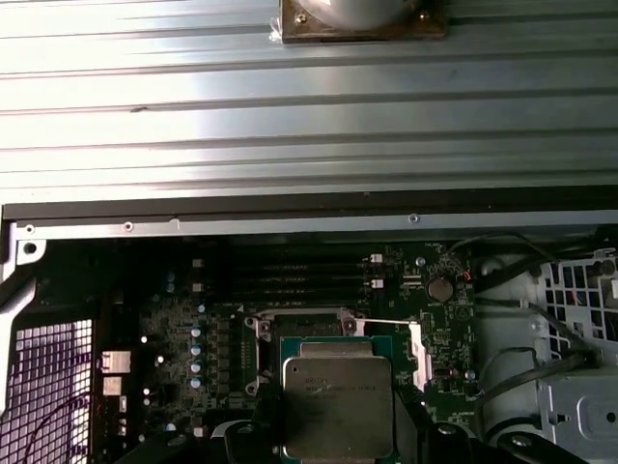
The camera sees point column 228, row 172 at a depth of 36.1 cm.
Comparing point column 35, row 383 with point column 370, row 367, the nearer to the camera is point column 370, row 367.
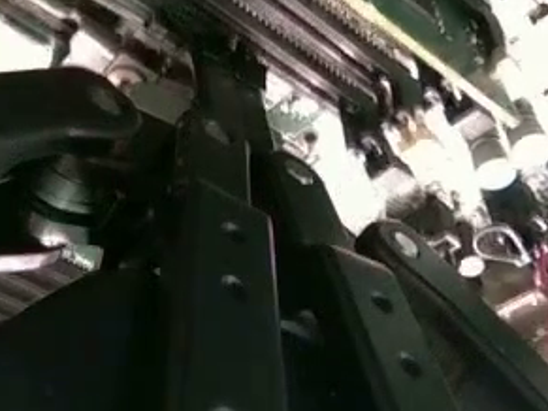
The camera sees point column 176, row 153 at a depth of 11.5 cm.
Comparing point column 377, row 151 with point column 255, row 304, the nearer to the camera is point column 255, row 304.
